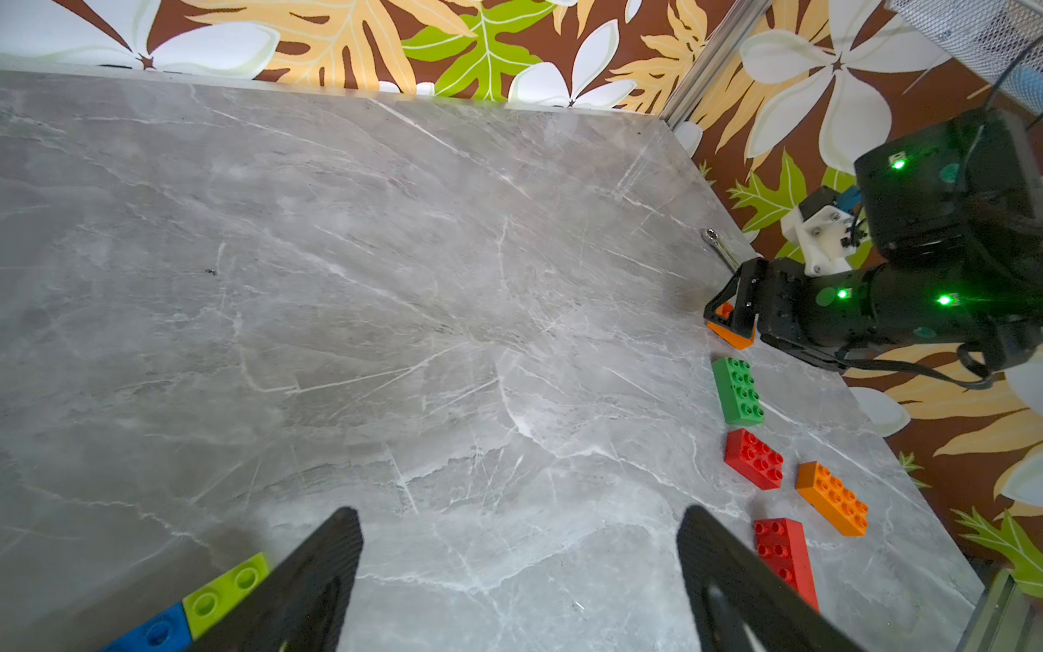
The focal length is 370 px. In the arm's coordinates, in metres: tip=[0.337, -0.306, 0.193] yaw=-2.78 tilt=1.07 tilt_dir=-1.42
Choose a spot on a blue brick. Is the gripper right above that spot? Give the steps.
Blue brick: pixel (152, 630)
Going straight down, the gripper lands at: (421, 553)
Error right in the image ~ -0.116 m
Error up in the image ~ -0.029 m
Image right, in the arm's axes = (cos(yaw), sin(yaw)) = (cos(-2.78), sin(-2.78)) = (-0.935, -0.354)
Image up, in the arm's axes = (-sin(yaw), cos(yaw)) = (0.354, -0.935)
Move = error right * image right + error up * image up = -0.116 * (-0.935, -0.354) + (-0.029) * (0.354, -0.935) = (0.098, 0.068) m
New position = tip + move = (0.337, -0.306) + (0.098, 0.068) = (0.435, -0.238) m
Length of the move = sqrt(0.098**2 + 0.068**2) = 0.119 m
Lined up (within 0.02 m)? 0.119 >= 0.02, so no
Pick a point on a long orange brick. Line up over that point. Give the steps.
Long orange brick: pixel (832, 497)
Going straight down, the gripper lands at: (421, 553)
Error right in the image ~ 0.387 m
Error up in the image ~ 0.046 m
Image right, in the arm's axes = (cos(yaw), sin(yaw)) = (cos(-2.78), sin(-2.78)) = (-0.935, -0.354)
Image up, in the arm's axes = (-sin(yaw), cos(yaw)) = (0.354, -0.935)
Move = error right * image right + error up * image up = 0.387 * (-0.935, -0.354) + 0.046 * (0.354, -0.935) = (-0.346, -0.180) m
New position = tip + move = (0.337, -0.306) + (-0.346, -0.180) = (-0.009, -0.486) m
Length of the move = sqrt((-0.346)**2 + (-0.180)**2) = 0.390 m
Lined up before moving (within 0.02 m)? 0.390 >= 0.02, so no
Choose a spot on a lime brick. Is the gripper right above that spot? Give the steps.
Lime brick: pixel (228, 584)
Going straight down, the gripper lands at: (421, 553)
Error right in the image ~ -0.094 m
Error up in the image ~ -0.013 m
Image right, in the arm's axes = (cos(yaw), sin(yaw)) = (cos(-2.78), sin(-2.78)) = (-0.935, -0.354)
Image up, in the arm's axes = (-sin(yaw), cos(yaw)) = (0.354, -0.935)
Move = error right * image right + error up * image up = -0.094 * (-0.935, -0.354) + (-0.013) * (0.354, -0.935) = (0.083, 0.045) m
New position = tip + move = (0.337, -0.306) + (0.083, 0.045) = (0.420, -0.261) m
Length of the move = sqrt(0.083**2 + 0.045**2) = 0.094 m
Lined up (within 0.02 m)? 0.094 >= 0.02, so no
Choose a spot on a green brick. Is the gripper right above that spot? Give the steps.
Green brick: pixel (737, 389)
Going straight down, the gripper lands at: (421, 553)
Error right in the image ~ 0.302 m
Error up in the image ~ 0.139 m
Image right, in the arm's axes = (cos(yaw), sin(yaw)) = (cos(-2.78), sin(-2.78)) = (-0.935, -0.354)
Image up, in the arm's axes = (-sin(yaw), cos(yaw)) = (0.354, -0.935)
Move = error right * image right + error up * image up = 0.302 * (-0.935, -0.354) + 0.139 * (0.354, -0.935) = (-0.233, -0.237) m
New position = tip + move = (0.337, -0.306) + (-0.233, -0.237) = (0.104, -0.543) m
Length of the move = sqrt((-0.233)**2 + (-0.237)**2) = 0.332 m
Lined up (within 0.02 m)? 0.332 >= 0.02, so no
